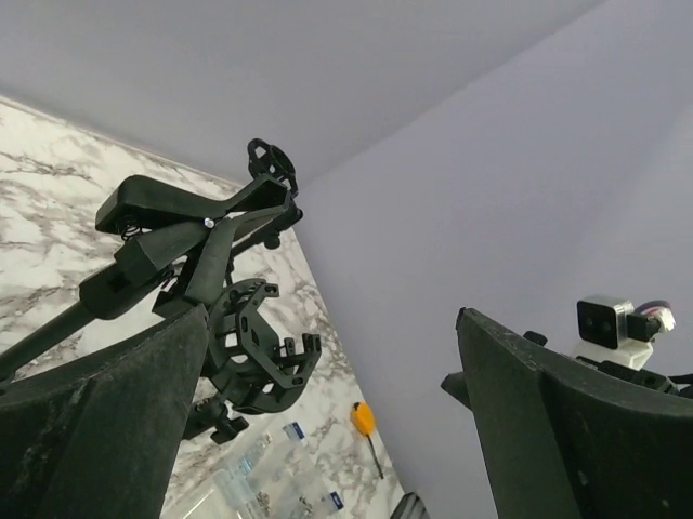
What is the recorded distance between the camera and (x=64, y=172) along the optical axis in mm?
508

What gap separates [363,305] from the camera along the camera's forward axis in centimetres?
98.4

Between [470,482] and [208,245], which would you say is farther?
[470,482]

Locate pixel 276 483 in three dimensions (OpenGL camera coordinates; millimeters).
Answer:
(-98, -296, -568)

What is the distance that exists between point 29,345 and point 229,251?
0.422ft

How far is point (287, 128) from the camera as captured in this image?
79.0 centimetres

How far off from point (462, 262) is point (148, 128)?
2.104 feet

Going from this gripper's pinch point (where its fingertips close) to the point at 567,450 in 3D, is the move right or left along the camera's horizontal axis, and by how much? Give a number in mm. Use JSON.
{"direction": "right", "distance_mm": 46}

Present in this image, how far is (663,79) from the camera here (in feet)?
2.570

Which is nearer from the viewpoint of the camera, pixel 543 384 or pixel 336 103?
pixel 543 384

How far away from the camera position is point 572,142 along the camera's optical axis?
83.7cm

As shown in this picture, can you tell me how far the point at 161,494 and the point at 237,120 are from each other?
684mm

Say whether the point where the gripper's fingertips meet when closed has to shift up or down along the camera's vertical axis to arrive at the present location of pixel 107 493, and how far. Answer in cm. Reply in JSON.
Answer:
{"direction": "down", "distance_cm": 3.0}

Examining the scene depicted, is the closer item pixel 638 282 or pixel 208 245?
pixel 208 245

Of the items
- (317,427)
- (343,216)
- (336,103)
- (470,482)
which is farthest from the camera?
(343,216)

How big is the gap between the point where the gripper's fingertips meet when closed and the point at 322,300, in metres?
0.834

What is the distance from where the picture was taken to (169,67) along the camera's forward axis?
552 mm

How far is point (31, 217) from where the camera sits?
1.454ft

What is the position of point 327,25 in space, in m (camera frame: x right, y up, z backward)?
(-0.031, 0.340, -0.597)

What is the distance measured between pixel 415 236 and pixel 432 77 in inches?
12.92

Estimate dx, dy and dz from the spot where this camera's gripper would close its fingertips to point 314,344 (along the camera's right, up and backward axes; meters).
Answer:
(-0.022, -0.046, -0.197)

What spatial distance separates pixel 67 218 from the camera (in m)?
0.481

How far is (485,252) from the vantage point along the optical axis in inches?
34.99

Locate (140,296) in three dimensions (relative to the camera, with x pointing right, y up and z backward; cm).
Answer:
(-9.0, -1.4, -18.1)

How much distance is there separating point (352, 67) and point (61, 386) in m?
0.721

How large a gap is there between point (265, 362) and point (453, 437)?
2.359 feet

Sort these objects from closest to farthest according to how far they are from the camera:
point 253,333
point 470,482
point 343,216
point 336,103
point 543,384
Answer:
point 543,384
point 253,333
point 336,103
point 470,482
point 343,216
